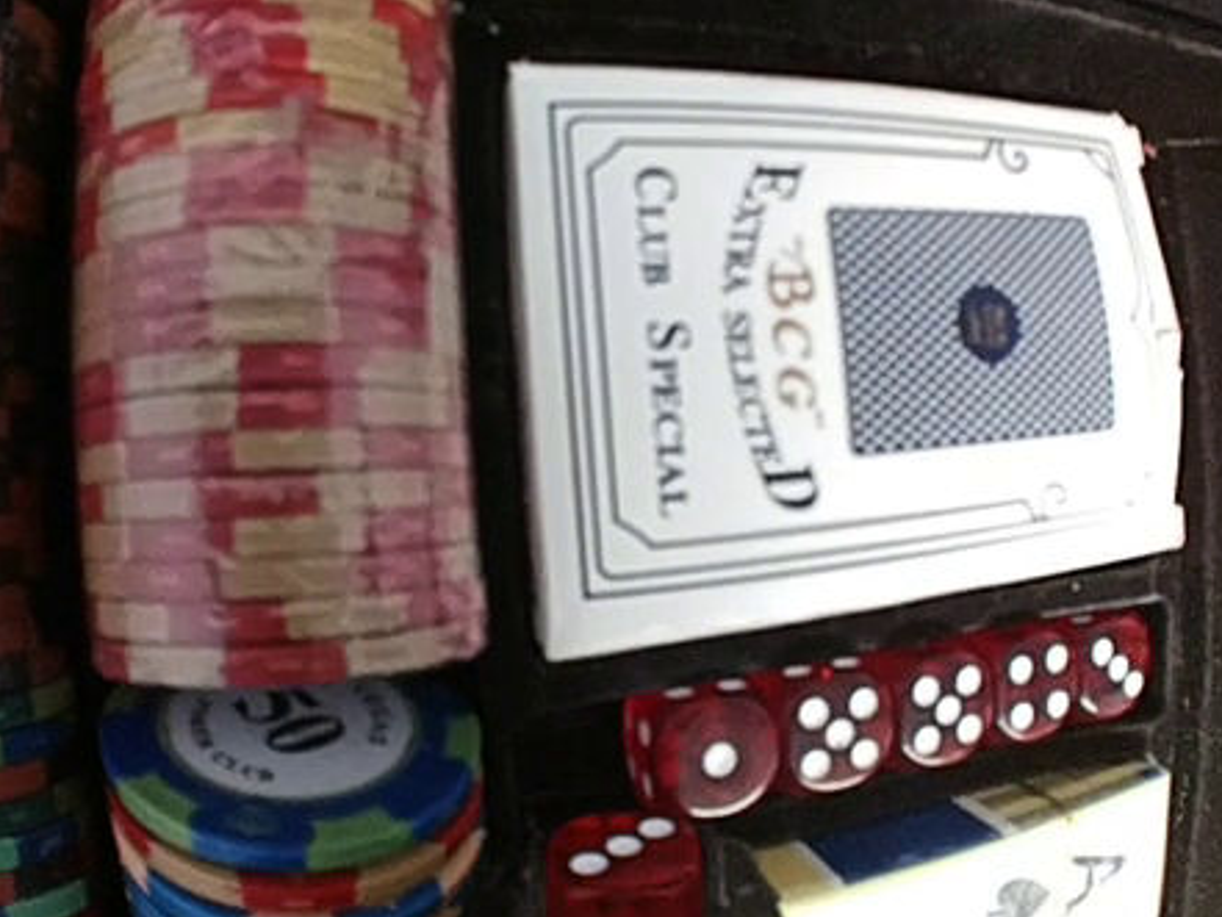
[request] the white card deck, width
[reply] roughly 62 millimetres
